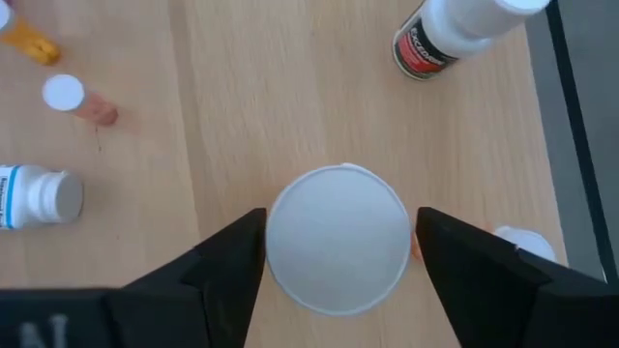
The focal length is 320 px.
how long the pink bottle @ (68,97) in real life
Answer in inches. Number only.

2.4

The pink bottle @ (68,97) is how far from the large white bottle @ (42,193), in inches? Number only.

3.0

